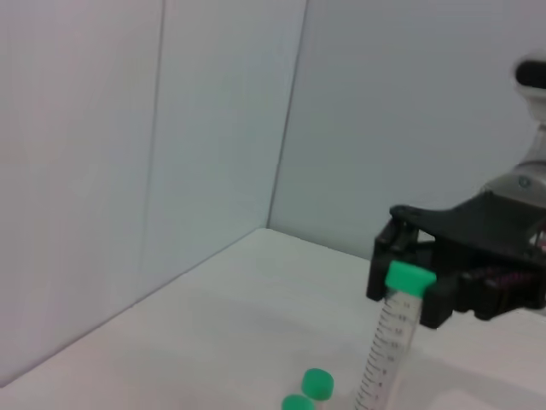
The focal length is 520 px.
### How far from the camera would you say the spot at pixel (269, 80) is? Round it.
0.76 meters

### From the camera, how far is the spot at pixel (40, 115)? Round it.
0.39 meters

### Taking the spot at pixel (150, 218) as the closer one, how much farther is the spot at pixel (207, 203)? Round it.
0.12 meters

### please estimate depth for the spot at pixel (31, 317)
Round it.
0.45 meters

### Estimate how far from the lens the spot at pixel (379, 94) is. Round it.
0.81 meters

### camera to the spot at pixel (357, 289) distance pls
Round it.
0.76 meters

